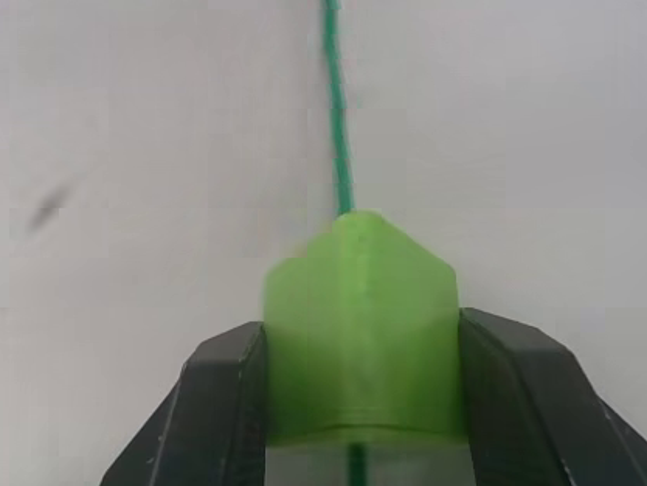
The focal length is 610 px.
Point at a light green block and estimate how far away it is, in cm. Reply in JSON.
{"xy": [360, 336], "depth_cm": 8.1}
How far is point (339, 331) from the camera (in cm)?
8.3
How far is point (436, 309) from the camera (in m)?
0.091
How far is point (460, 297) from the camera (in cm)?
10.9
